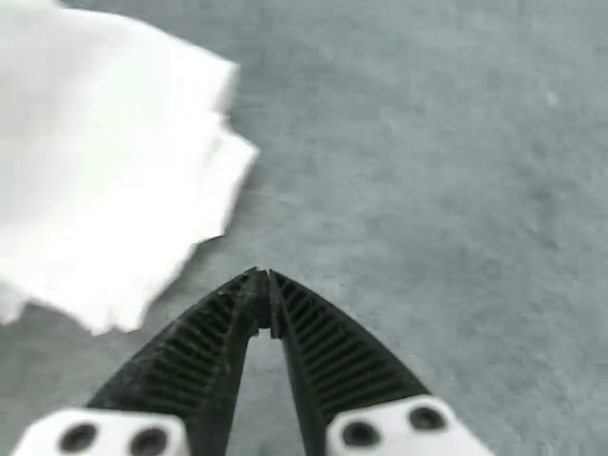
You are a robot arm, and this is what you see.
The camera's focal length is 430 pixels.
Q: I'd like the distance from the camera to the spot at pixel (28, 64). (Unit: cm) Roughly is fine.
A: 22 cm
Q: I'd like the distance from the camera to the spot at pixel (521, 409). (Unit: cm) Roughly is fine.
A: 29 cm
Q: I'd like the distance from the camera to the spot at pixel (302, 134). (Unit: cm) Roughly is fine.
A: 24 cm
Q: I'd like the distance from the camera to the spot at pixel (465, 441). (Unit: cm) Roughly is fine.
A: 7 cm
